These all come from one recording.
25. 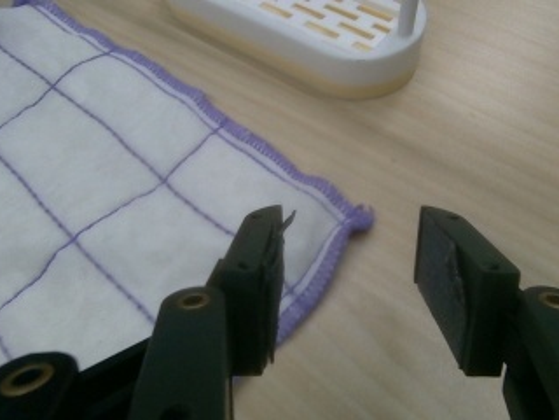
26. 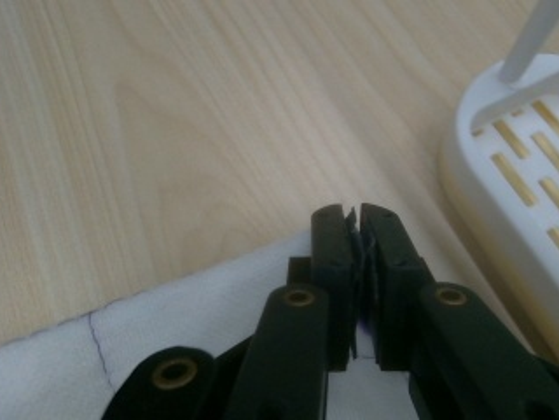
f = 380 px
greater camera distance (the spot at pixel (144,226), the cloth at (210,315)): spot at pixel (144,226)
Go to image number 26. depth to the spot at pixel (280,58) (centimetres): 17
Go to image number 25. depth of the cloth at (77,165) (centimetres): 19
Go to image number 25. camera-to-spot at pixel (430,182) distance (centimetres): 16
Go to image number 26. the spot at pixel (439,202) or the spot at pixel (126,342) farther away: spot at pixel (439,202)
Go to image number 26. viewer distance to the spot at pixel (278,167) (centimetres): 15
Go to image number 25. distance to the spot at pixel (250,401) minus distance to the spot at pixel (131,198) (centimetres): -5
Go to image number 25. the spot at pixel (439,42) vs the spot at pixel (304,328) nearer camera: spot at pixel (304,328)
